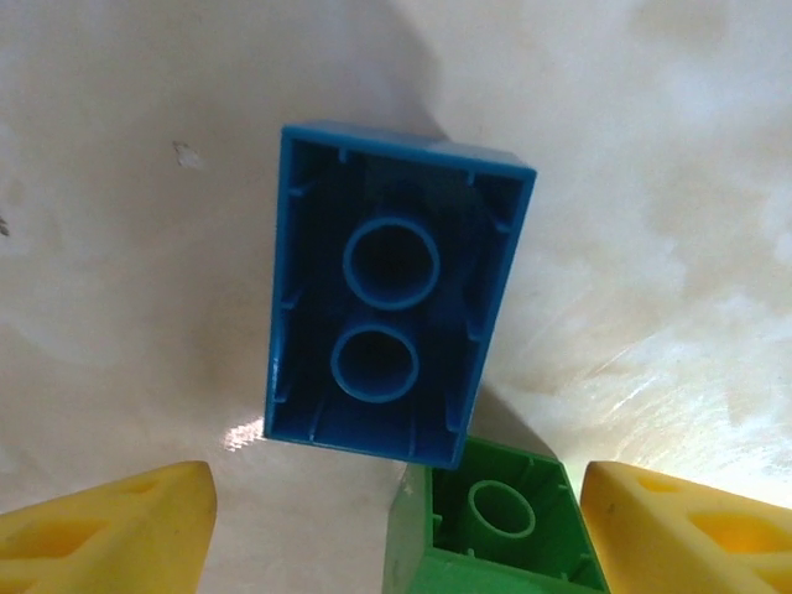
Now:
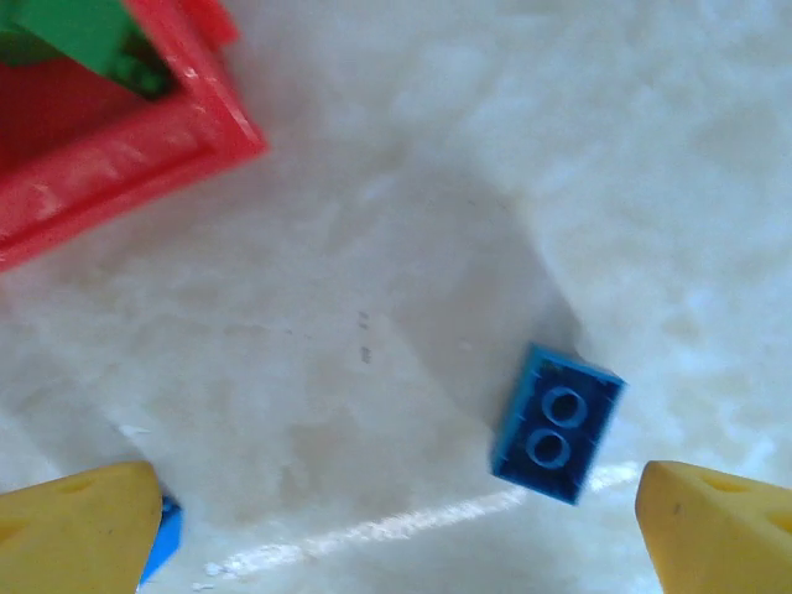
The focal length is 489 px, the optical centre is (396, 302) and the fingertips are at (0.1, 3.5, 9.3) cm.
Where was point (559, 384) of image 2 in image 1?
[374, 211]
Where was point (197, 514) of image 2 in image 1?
out of view
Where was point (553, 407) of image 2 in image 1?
[362, 265]
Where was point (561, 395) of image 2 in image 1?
[374, 231]
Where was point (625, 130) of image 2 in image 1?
out of view
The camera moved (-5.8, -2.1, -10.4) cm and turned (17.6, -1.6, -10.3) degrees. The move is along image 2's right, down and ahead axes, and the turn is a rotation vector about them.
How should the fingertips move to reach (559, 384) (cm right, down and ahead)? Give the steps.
Same point in image 1: (374, 211)
Lens distortion: small
Without the rotation = (374, 211) rotated by (-17.6, 1.6, 10.3) degrees = (391, 361)
Parallax in x = 391 - 559 = -168 px
Pixels from centre = 391 - 396 = -5 px
Depth = (focal length * move right - pixels from centre * move ahead) / parallax = (489 * (-5.8) - (-5) * (-10.4)) / (-168) = (-2836.2 - 52) / (-168) = -2888.2 / (-168) = 17.2 cm
Right of the camera = (x - centre x) * depth / focal length = (559 - 396) * 17.2 / 489 = 5.7 cm
Down from the camera = (y - centre y) * depth / focal length = (384 - 302) * 17.2 / 489 = 2.9 cm
Offset = (right, down, depth) - fingertips = (5.7, 2.9, 17.2) - (0.1, 3.5, 9.3) = (5.6, -0.6, 7.9) cm
Is that point where the fingertips would close? no
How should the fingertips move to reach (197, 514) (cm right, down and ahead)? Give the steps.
Same point in image 1: out of view, so can't triangulate
Depth ≈ 21.4 cm
Right of the camera ≈ -8.8 cm
Down from the camera ≈ 9.4 cm
Offset = (right, down, depth) - fingertips = (-8.8, 9.4, 21.4) - (0.1, 3.5, 9.3) = (-8.9, 5.9, 12.1) cm
Is that point where the fingertips would close? no
